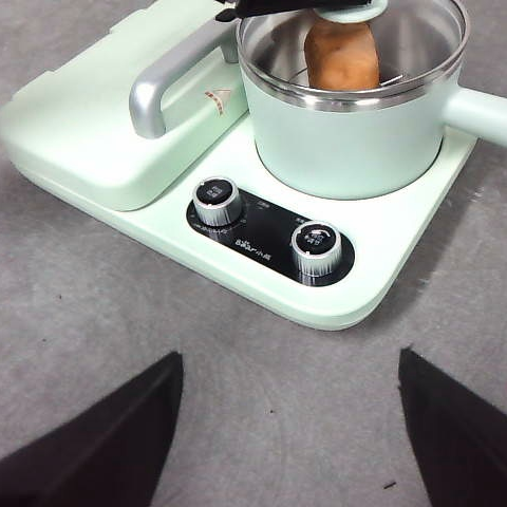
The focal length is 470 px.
I need to line up with the orange-brown potato. How far sideways? Reply in plain English.
About 36 millimetres to the right.
Should you shift left or right to be lined up with the steamer? Reply in plain English.
Looks like right.
In the eye-in-hand camera, how far vertically is the orange-brown potato from the gripper's approach line? Reply in plain English.
It's 79 millimetres up.
